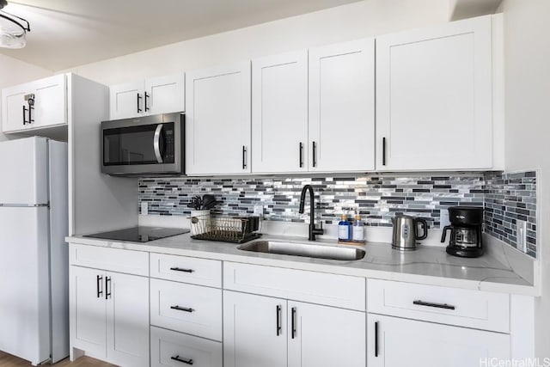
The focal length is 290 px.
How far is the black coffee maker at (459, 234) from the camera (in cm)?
150.9
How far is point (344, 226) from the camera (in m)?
1.88
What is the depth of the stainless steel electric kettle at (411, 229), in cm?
168.6
